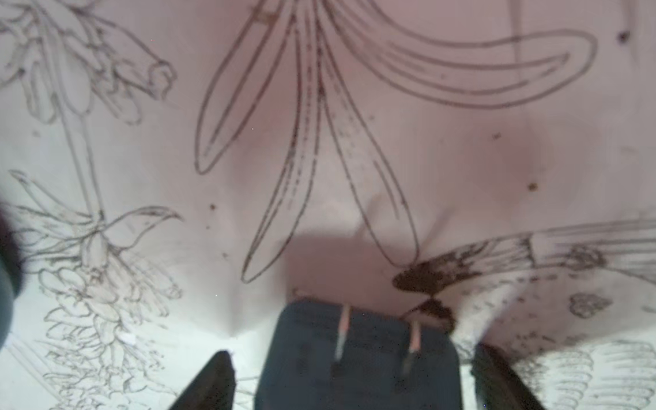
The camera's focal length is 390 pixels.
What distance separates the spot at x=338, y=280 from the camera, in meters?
0.092 meters

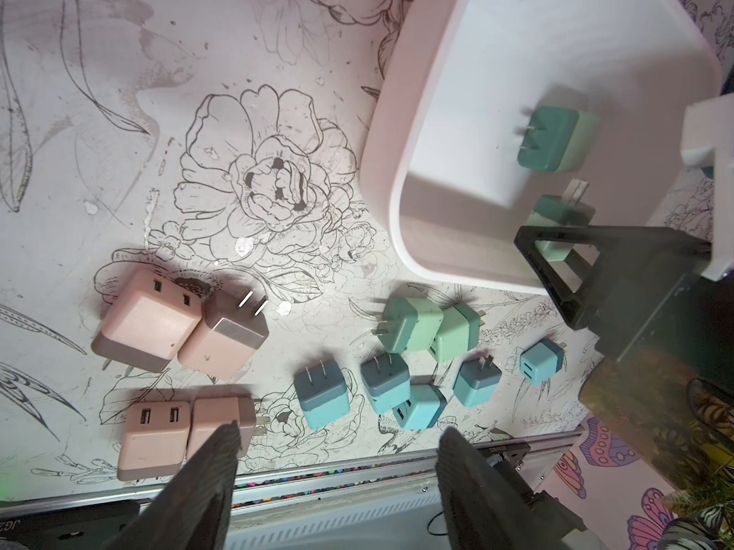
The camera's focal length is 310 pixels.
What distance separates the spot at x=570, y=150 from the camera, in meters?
0.243 meters

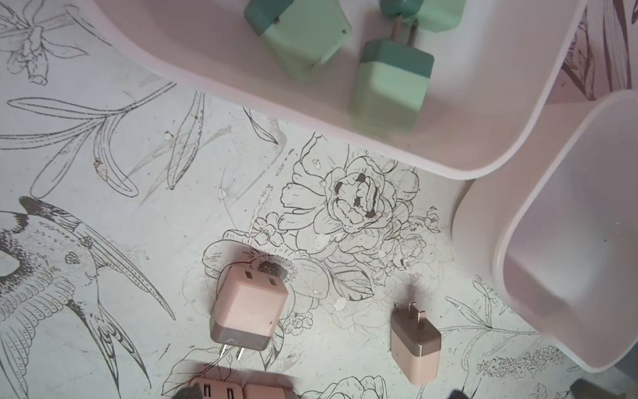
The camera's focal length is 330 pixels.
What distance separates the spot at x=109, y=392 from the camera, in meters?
0.222 meters

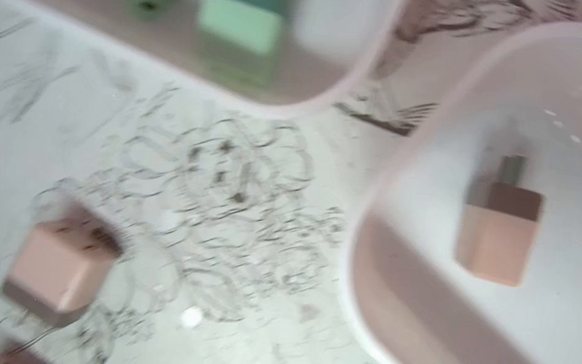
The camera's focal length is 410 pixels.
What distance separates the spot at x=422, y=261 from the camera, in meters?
0.235 meters

